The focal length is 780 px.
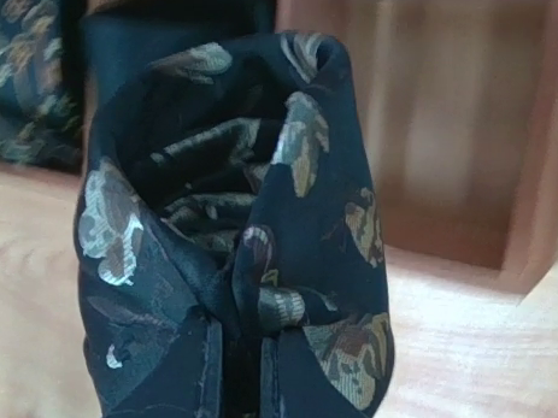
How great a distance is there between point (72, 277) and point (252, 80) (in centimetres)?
25.6

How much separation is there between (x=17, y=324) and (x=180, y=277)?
0.31 m

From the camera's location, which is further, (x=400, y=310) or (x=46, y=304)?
(x=46, y=304)

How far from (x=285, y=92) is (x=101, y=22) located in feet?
0.40

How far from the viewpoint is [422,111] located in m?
0.28

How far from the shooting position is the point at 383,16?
28.7 cm

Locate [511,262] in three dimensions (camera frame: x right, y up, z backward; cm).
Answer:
(6.9, -1.6, -23.4)

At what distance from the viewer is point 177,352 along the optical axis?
0.12 m

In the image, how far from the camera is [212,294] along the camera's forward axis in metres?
0.13

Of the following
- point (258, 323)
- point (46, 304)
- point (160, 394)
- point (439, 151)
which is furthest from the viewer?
point (46, 304)

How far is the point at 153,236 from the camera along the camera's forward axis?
0.14m

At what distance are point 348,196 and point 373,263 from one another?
1.4 cm

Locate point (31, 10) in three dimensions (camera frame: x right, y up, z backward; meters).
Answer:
(-0.092, 0.074, -0.289)

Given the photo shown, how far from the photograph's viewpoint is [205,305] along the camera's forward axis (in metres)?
0.14

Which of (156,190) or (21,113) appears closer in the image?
(156,190)

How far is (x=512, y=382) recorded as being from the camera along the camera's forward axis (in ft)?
0.94

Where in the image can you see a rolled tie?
(230, 199)

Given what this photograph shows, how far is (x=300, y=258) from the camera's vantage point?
0.14 m
